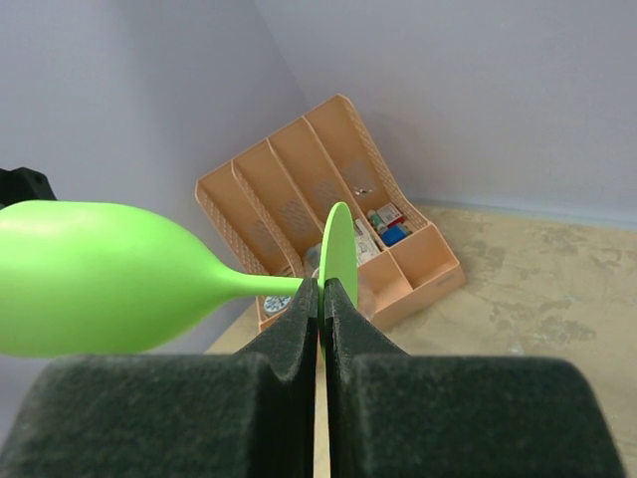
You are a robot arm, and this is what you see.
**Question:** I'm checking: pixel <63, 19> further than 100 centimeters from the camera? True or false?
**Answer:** false

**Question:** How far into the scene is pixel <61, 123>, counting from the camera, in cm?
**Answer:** 63.3 centimeters

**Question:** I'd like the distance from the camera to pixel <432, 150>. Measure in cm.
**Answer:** 74.5 centimeters

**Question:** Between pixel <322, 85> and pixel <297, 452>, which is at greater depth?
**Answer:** pixel <322, 85>

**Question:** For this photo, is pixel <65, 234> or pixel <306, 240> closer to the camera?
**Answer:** pixel <65, 234>

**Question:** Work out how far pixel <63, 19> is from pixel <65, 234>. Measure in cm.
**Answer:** 64.6 centimeters

